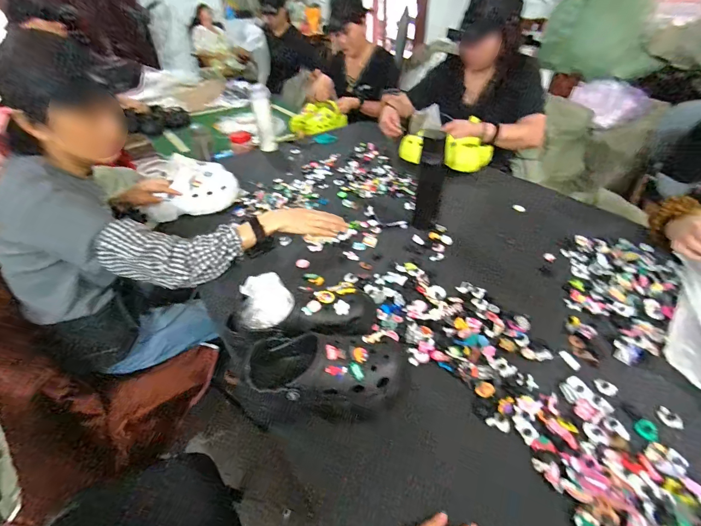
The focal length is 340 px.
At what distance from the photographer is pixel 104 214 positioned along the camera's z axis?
910mm

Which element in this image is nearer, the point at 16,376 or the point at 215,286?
the point at 16,376

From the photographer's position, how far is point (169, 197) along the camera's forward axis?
0.918 metres

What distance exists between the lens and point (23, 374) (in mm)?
754

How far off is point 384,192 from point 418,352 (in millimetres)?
570

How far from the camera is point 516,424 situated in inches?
19.10

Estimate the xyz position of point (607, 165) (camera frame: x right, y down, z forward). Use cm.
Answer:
(159.9, -60.3, 212.8)

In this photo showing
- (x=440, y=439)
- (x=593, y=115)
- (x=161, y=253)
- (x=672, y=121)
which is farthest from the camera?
(x=593, y=115)

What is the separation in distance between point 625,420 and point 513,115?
1.103 metres

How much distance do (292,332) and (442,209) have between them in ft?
2.062

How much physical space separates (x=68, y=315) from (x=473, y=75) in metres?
1.427

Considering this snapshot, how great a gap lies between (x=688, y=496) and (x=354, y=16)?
6.716 feet

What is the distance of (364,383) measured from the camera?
478 mm

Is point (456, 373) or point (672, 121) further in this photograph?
point (672, 121)

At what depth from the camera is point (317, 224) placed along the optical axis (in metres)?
0.831

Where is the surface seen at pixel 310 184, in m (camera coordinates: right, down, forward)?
(-0.127, -0.248, 1.084)

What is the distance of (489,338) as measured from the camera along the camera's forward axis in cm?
59.9

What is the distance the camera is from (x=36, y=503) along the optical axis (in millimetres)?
908

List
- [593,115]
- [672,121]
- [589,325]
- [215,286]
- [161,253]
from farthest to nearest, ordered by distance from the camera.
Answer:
[593,115] > [672,121] > [215,286] > [161,253] > [589,325]

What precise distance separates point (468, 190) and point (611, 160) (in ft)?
5.589

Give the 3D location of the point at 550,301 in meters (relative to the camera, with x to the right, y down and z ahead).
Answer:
(0.388, 0.075, 0.665)

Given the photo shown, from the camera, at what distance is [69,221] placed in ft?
2.729

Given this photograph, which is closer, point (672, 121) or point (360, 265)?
point (360, 265)
